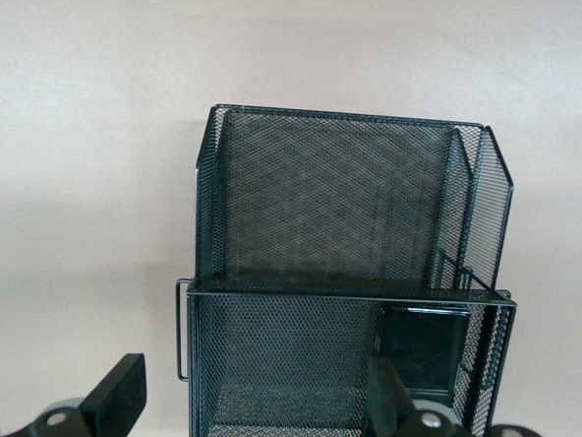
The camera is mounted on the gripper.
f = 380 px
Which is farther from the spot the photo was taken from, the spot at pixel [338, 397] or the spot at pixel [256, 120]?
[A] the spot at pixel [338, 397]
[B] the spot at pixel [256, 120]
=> [A] the spot at pixel [338, 397]
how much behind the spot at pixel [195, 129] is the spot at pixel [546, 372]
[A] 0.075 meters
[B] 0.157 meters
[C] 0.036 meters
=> [A] 0.075 meters
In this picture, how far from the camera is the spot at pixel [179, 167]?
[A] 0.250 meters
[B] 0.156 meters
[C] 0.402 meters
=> [C] 0.402 meters
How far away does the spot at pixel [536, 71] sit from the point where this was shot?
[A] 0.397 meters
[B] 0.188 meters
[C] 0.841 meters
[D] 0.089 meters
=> [A] 0.397 meters
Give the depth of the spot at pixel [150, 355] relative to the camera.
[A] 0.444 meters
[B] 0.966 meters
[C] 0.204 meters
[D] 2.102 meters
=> [A] 0.444 meters
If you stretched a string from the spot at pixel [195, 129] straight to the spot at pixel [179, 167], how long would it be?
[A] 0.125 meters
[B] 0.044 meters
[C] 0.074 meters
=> [B] 0.044 meters
